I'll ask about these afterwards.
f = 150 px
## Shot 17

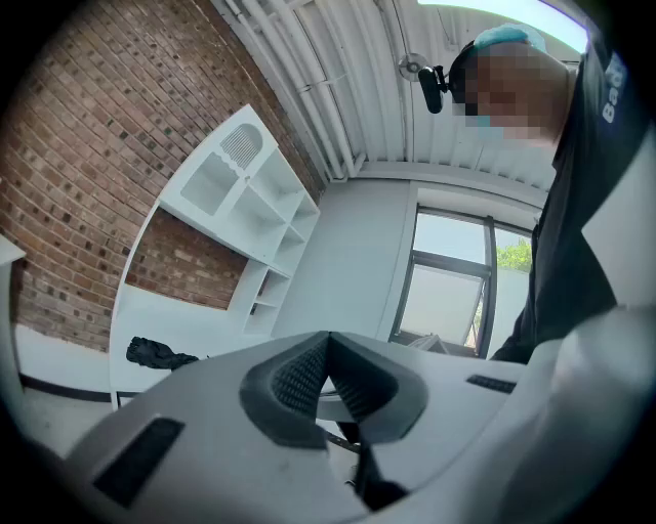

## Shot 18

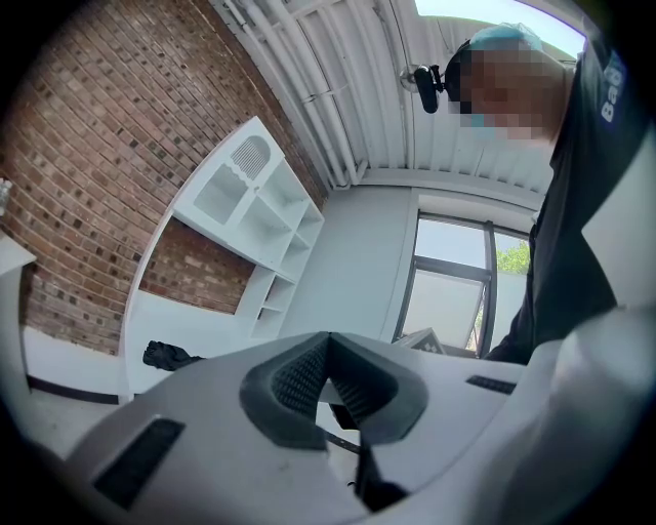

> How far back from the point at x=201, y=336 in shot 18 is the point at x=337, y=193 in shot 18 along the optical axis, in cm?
Around 133.5 cm.
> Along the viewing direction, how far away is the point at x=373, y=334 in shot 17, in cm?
Around 113.9 cm.
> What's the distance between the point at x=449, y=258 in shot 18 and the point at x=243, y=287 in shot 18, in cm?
Around 208.4 cm.
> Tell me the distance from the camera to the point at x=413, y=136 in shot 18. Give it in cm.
Around 129.2 cm.
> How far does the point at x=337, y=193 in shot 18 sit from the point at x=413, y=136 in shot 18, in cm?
Around 115.8 cm.
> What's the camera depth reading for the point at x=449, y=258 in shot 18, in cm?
Around 149.6 cm.
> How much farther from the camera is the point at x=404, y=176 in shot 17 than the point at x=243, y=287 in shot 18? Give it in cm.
45.7 cm.
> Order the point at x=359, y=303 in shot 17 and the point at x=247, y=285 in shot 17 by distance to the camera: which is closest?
The point at x=247, y=285 in shot 17.
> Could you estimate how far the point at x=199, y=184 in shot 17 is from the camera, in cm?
Around 51.1 cm.
